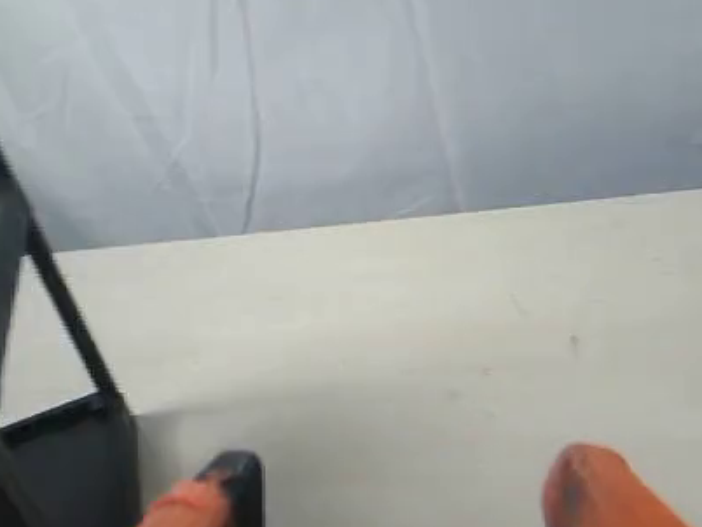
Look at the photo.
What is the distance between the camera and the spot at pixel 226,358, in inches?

25.3 in

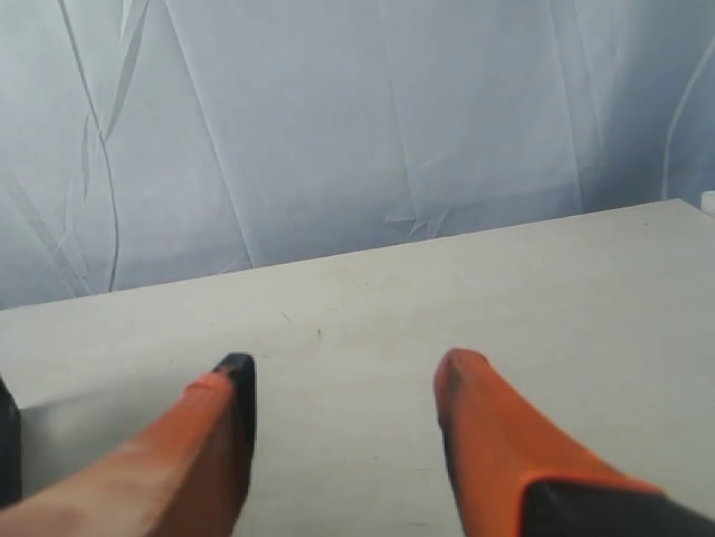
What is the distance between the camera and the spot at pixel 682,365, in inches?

17.0 in

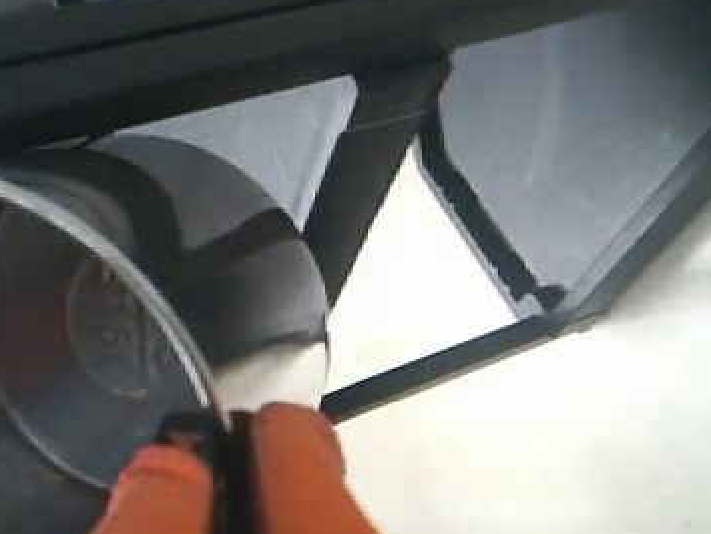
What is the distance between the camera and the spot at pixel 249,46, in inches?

6.7 in

